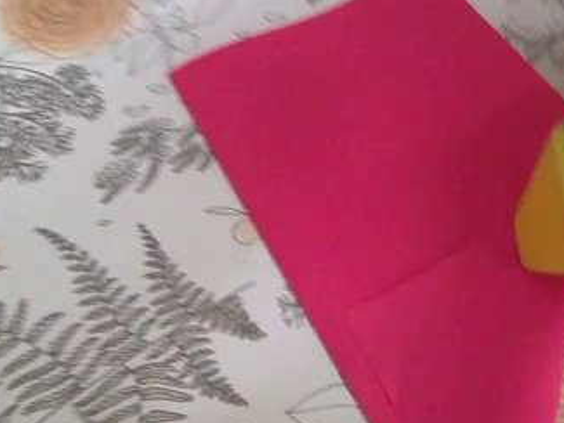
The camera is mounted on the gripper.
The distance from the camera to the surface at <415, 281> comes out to 19.2 cm.
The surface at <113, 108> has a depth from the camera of 22.3 cm.
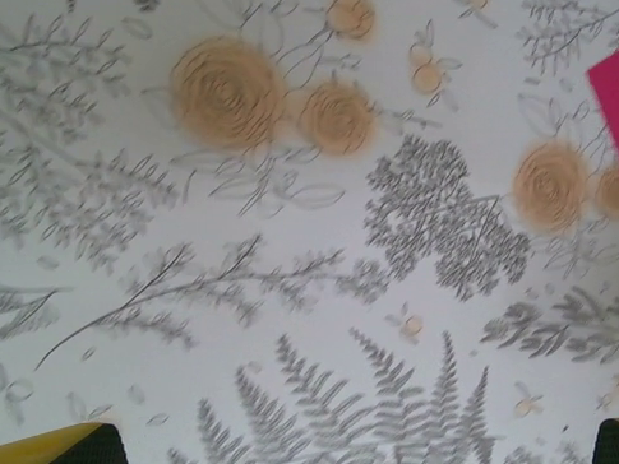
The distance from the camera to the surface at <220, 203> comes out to 18.6 cm.
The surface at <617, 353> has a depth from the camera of 23.7 cm.
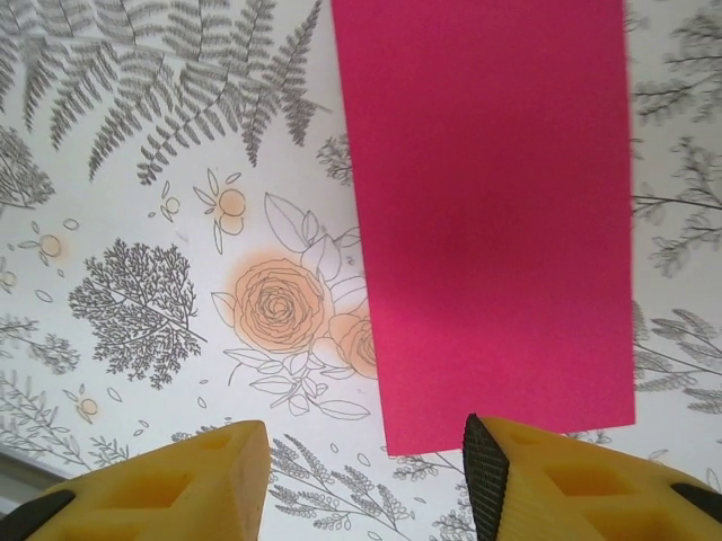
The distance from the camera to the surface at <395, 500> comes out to 18.5 cm.
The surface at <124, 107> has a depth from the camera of 16.6 cm.
